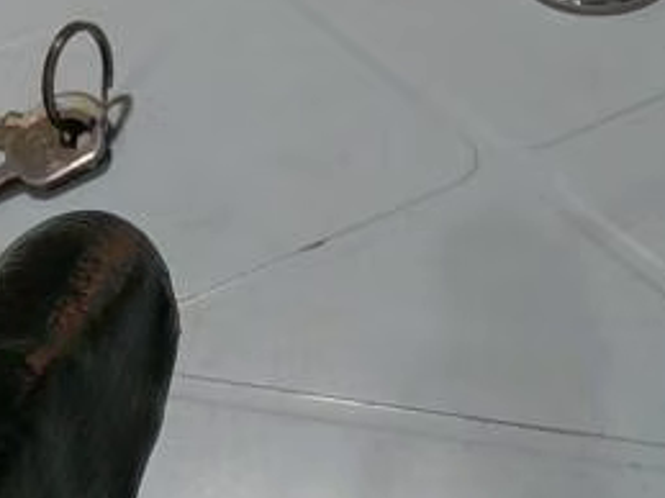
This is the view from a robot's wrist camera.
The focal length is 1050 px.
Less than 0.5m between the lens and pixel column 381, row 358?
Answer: Yes.
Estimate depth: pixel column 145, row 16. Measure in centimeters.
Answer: Around 28.6cm.
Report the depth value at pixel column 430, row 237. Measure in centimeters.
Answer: Around 21.8cm.
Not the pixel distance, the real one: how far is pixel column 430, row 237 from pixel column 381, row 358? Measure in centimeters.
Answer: Around 3.2cm.
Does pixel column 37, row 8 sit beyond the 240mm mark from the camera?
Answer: Yes.
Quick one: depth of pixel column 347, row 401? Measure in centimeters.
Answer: Around 19.4cm.
